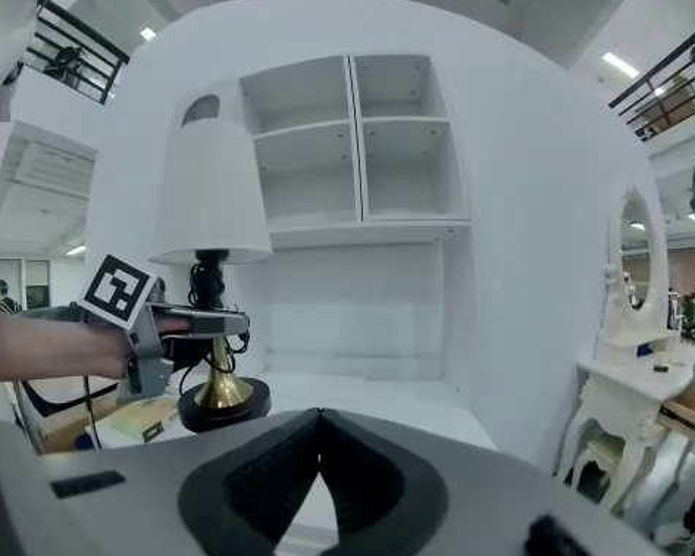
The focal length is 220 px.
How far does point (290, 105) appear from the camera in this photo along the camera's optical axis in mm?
830

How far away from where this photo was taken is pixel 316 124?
60.9 cm

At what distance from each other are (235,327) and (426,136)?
2.534 feet

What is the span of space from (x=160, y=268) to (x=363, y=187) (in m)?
0.72

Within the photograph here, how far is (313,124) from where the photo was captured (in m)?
0.61

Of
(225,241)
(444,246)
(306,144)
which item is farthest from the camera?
(444,246)

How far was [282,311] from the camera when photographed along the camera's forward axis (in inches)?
33.36

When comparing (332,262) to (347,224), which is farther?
(332,262)

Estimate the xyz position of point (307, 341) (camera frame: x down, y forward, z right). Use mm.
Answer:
(251, 834, -153)

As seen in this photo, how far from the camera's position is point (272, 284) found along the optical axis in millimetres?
854

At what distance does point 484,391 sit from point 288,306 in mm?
707

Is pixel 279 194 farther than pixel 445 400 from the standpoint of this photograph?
Yes

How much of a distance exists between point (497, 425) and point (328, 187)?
0.91 m

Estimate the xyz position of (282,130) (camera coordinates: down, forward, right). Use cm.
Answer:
(-46.6, 61.5, -18.9)

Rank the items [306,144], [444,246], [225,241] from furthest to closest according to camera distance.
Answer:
[444,246] > [306,144] > [225,241]

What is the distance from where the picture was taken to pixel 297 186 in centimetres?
84.8

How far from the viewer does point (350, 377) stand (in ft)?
2.61

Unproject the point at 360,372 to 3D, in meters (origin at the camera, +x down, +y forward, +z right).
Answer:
(0.359, 0.800, 0.056)

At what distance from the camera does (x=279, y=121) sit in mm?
859

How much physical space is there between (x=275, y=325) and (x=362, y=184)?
612 mm

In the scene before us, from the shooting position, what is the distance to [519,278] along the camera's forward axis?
386 mm

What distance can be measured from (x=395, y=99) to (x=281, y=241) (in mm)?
782

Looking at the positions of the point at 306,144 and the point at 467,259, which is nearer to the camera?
the point at 467,259
